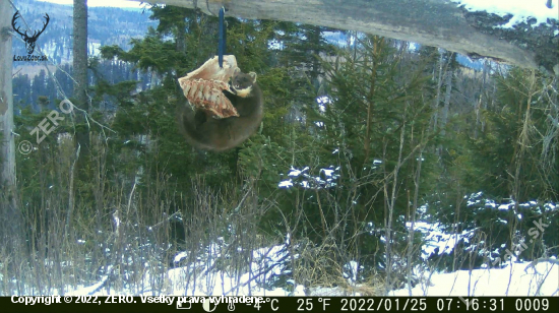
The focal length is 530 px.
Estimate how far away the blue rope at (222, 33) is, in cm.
302.7
